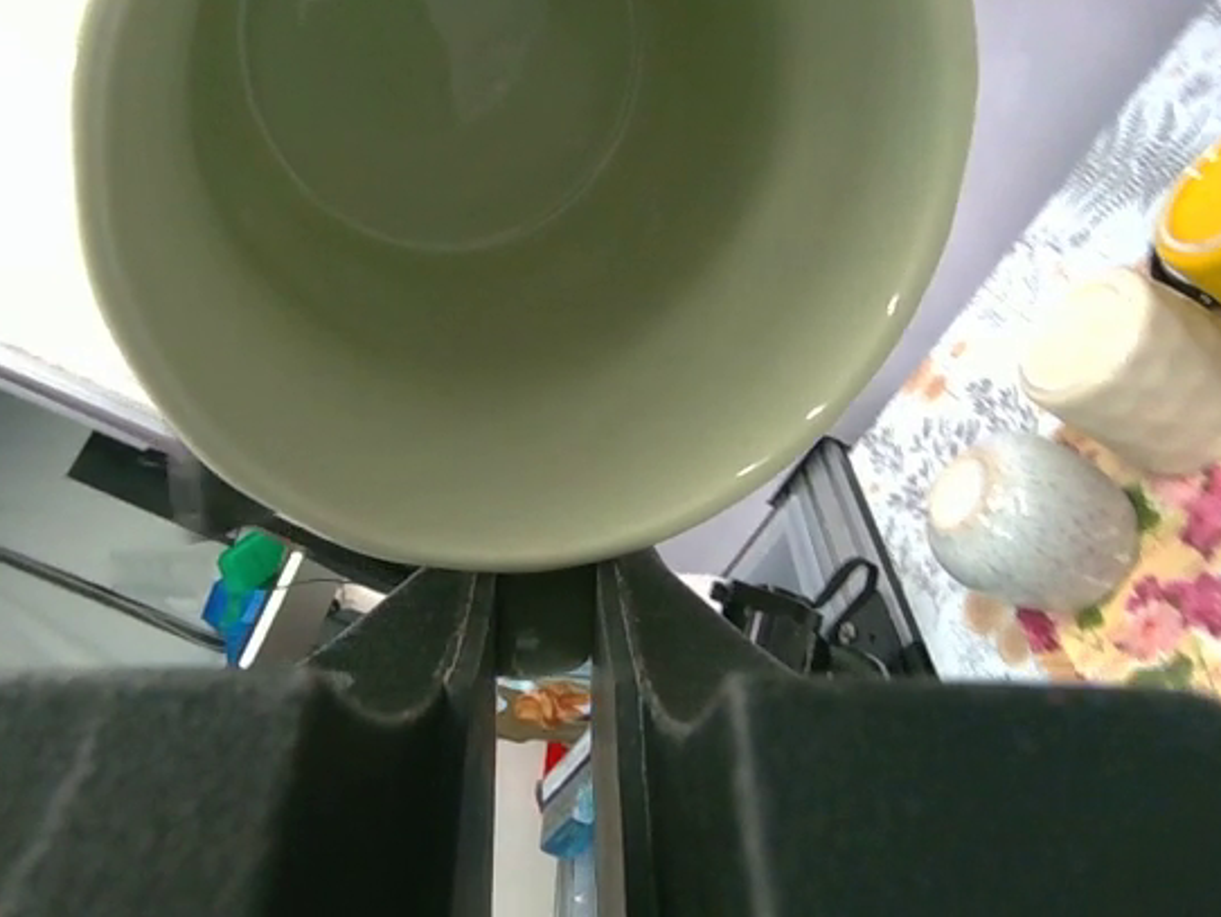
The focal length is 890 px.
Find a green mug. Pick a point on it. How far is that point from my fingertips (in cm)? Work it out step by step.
Where the fingertips would meet: pixel (553, 507), depth ≈ 14.9 cm
Green mug: pixel (519, 174), depth ≈ 15.8 cm
Forward = object depth - fingertip depth = 15.8 - 14.9 = 0.9 cm
Right of the fingertips ≈ -0.6 cm
Down from the fingertips ≈ -5.8 cm
Total distance = √(forward² + right² + down²) = √(0.9² + (-0.6)² + (-5.8)²) = 5.9 cm
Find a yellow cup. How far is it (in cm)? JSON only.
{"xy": [1219, 226], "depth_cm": 40.6}
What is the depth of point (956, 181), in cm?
9.5
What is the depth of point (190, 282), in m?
0.099
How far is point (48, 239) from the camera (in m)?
0.800
